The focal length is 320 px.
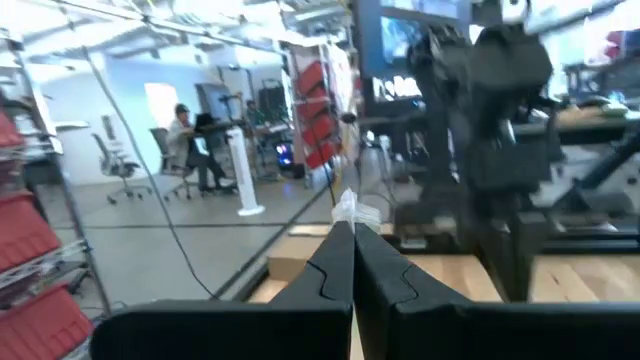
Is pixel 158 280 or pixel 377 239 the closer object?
pixel 377 239

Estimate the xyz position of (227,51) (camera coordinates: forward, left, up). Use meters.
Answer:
(4.735, 1.395, 1.930)

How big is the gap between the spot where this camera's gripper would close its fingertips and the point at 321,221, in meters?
2.965

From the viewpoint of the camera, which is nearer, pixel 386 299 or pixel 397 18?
pixel 386 299

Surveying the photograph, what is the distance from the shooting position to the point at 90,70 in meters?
4.351

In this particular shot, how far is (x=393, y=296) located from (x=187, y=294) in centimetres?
234.0

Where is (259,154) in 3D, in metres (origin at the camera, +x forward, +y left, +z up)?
(4.621, 0.898, 0.406)

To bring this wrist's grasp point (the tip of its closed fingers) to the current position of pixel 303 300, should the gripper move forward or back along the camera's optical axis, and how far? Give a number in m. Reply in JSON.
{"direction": "back", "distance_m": 0.052}

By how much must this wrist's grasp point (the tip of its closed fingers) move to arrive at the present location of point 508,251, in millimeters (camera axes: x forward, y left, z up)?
(152, -141, -37)

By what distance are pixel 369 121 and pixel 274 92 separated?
3.999 metres

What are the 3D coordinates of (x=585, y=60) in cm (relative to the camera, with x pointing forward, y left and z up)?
(314.7, -258.2, 120.3)

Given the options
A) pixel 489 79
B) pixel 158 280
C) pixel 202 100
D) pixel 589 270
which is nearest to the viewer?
pixel 489 79

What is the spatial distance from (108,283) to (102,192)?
309.6 centimetres

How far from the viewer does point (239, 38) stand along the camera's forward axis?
471.2 centimetres

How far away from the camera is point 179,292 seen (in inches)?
84.51

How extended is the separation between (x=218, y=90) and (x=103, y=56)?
1558 millimetres

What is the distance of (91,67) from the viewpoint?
4.277 meters

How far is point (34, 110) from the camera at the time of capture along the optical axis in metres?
0.962

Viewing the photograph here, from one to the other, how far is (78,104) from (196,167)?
1817mm

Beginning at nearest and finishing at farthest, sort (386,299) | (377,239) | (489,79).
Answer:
1. (386,299)
2. (377,239)
3. (489,79)

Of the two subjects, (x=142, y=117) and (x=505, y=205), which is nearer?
(x=505, y=205)

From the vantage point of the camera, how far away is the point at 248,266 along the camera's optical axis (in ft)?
7.828

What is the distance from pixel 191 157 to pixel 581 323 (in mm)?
4780

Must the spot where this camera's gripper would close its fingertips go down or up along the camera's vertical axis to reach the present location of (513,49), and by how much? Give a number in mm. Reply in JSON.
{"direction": "up", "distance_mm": 126}

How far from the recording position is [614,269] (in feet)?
1.808

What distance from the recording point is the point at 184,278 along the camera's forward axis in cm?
232.7

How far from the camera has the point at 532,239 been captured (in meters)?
0.259
